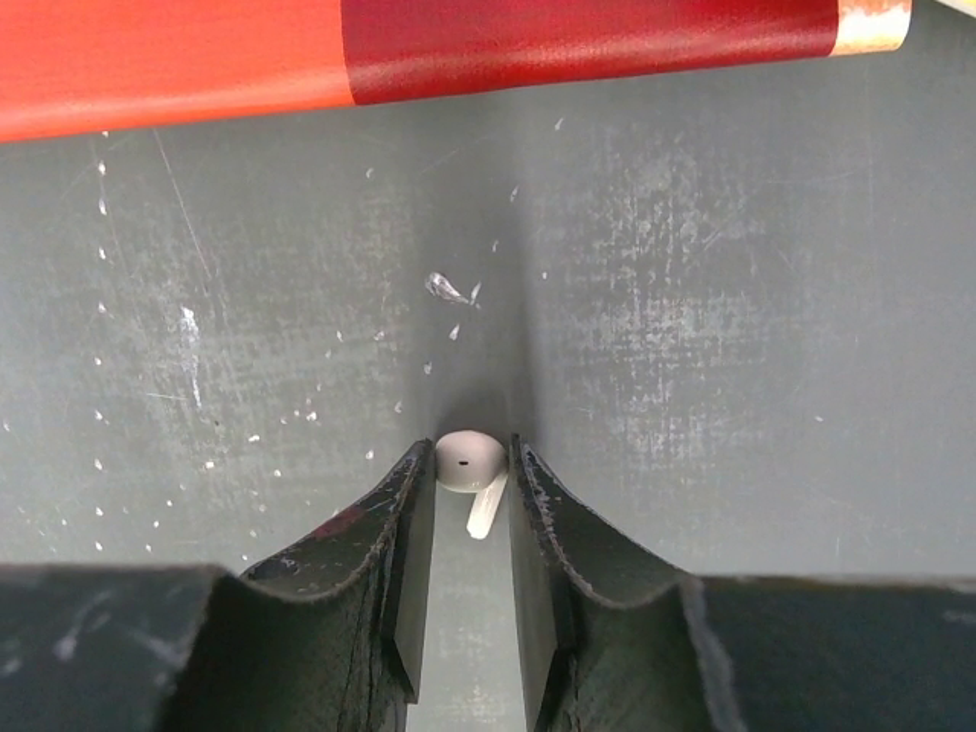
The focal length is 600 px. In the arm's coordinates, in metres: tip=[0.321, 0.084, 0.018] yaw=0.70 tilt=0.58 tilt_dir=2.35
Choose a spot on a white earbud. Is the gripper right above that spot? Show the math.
White earbud: at (473, 465)
Spot straight below the gripper: (472, 452)
Gap right in the image ≈ 0.001 m
Gap up in the image ≈ -0.002 m
Image right, in the arm's axes = (cos(yaw), sin(yaw)) = (cos(0.70), sin(0.70)) = (0.765, 0.644)
Image up, in the arm's axes = (-sin(yaw), cos(yaw)) = (-0.644, 0.765)
Move = gap right × image right + gap up × image up = 0.001 × (0.765, 0.644) + (-0.002) × (-0.644, 0.765) = (0.002, -0.001) m
Target = tip + move = (0.321, 0.084) + (0.002, -0.001) = (0.323, 0.083) m
Distance to move = √(0.002² + (-0.001)²) = 0.002 m
Lined up (within 0.02 m)? 0.002 < 0.02, so yes
